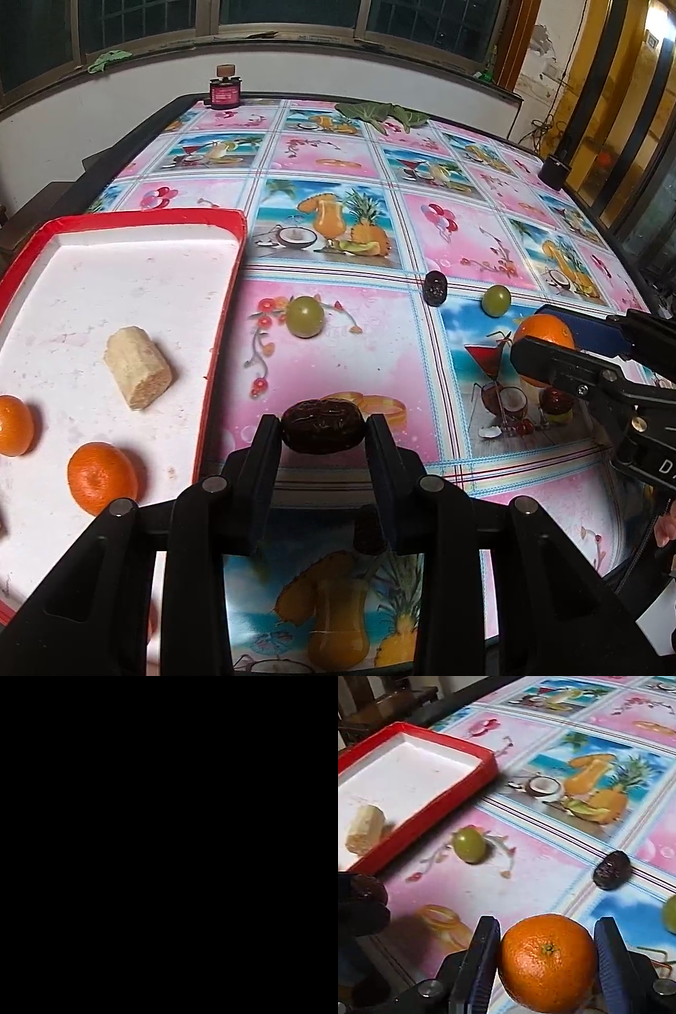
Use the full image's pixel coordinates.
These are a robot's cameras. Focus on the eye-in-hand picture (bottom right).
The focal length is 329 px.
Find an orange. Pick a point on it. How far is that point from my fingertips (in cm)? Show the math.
Where the fingertips would meet: pixel (548, 932), depth: about 12.9 cm
Orange: pixel (547, 963), depth: about 10.2 cm
Ahead = object depth - fingertip depth = 10.2 - 12.9 = -2.7 cm
Right of the fingertips: about 0.0 cm
Down from the fingertips: about 0.3 cm
Total distance = sqrt(ahead^2 + right^2 + down^2) = sqrt((-2.7)^2 + 0.0^2 + 0.3^2) = 2.7 cm
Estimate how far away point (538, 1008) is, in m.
0.103
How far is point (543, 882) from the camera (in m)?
0.221
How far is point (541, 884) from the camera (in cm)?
22.0
